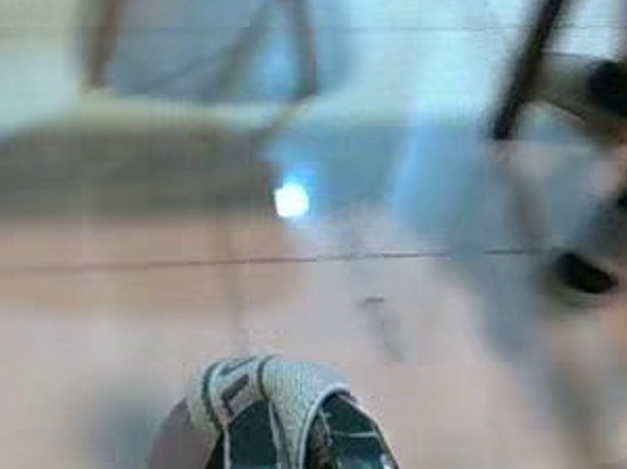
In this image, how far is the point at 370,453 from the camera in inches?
3.49

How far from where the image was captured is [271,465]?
0.085m

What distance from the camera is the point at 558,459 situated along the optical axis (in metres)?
0.973

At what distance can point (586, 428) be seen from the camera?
3.301 ft

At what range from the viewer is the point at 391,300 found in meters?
1.145

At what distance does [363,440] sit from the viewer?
90 millimetres

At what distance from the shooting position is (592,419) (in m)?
1.017
